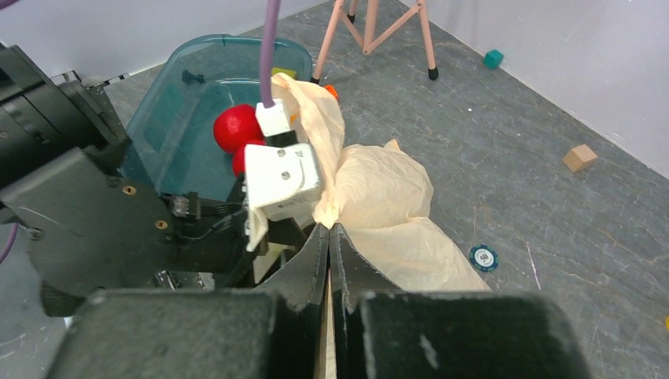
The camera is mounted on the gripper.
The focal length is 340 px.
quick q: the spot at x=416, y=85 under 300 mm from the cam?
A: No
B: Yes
A: No

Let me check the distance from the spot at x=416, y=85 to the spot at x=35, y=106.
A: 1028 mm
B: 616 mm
B: 616 mm

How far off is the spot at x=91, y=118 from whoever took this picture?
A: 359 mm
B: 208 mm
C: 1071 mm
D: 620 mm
B: 208 mm

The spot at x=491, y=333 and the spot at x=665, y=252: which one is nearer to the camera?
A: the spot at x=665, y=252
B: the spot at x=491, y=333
B: the spot at x=491, y=333

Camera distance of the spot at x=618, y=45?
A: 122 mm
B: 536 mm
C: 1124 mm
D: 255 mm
B: 536 mm

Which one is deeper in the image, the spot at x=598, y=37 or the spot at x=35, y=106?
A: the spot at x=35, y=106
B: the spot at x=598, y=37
B: the spot at x=598, y=37

